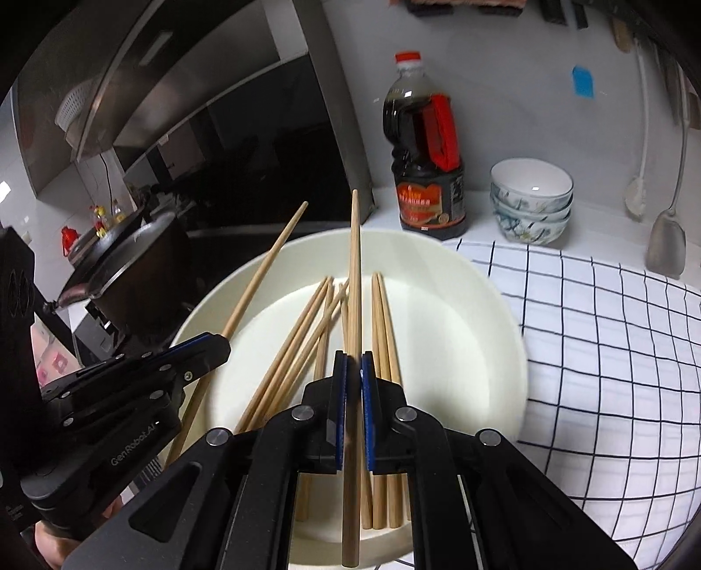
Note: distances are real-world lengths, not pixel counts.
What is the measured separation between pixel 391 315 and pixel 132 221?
67.1 centimetres

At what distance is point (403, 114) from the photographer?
0.258 m

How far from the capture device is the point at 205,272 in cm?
35.1

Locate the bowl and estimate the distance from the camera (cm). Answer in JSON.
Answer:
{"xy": [495, 307], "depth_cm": 17.0}

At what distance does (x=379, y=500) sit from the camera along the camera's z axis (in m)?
0.139

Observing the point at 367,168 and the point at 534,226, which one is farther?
the point at 367,168

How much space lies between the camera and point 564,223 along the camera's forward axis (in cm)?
25.0

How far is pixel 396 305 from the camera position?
261 millimetres

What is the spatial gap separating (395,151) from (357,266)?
0.754ft

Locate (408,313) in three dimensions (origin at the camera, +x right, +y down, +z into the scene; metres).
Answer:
(0.053, 0.014, 0.251)

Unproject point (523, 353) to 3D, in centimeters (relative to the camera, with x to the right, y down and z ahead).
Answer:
(10.1, 3.2, 13.3)

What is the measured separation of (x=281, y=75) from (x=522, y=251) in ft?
1.326

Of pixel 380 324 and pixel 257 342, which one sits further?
pixel 257 342

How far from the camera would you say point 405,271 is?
0.268 metres

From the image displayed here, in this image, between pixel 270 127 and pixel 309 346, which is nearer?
pixel 309 346

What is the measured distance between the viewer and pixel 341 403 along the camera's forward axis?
0.276 ft

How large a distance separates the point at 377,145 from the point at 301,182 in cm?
14.2

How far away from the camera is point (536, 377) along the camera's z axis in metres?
0.192
